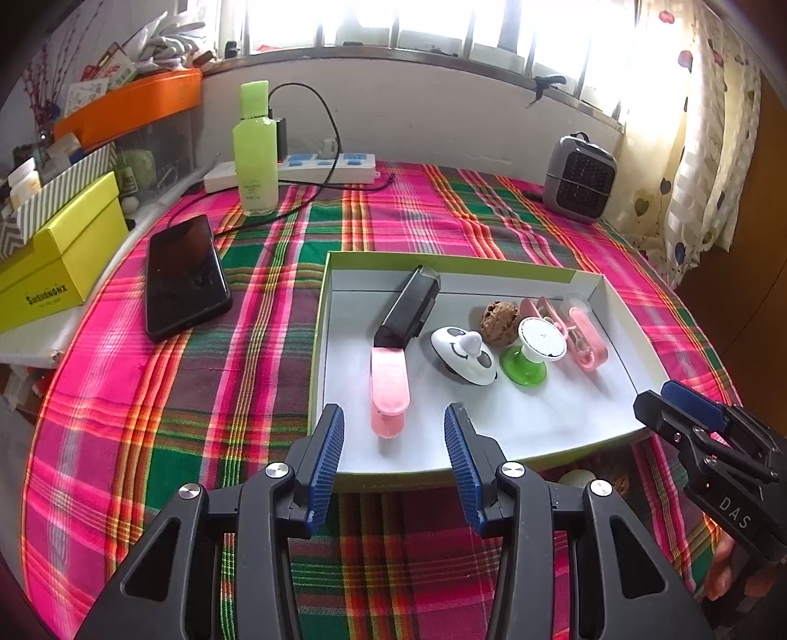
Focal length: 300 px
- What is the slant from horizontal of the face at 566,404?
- Approximately 0°.
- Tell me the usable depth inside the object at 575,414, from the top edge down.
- Approximately 31 mm.
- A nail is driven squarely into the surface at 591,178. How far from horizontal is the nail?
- Approximately 4°.
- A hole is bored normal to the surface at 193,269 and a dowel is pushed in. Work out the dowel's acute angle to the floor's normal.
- Approximately 3°.
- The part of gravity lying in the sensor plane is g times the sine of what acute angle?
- Approximately 44°.
